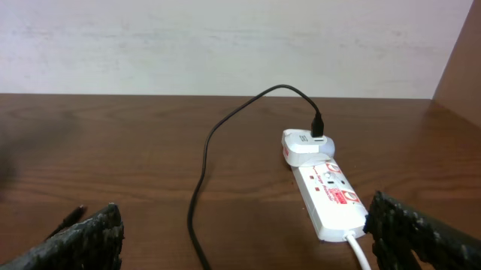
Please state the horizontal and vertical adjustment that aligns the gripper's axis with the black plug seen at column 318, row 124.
right by 110 millimeters, down by 57 millimeters

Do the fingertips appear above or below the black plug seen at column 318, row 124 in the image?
below

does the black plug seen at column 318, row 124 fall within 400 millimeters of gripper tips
yes

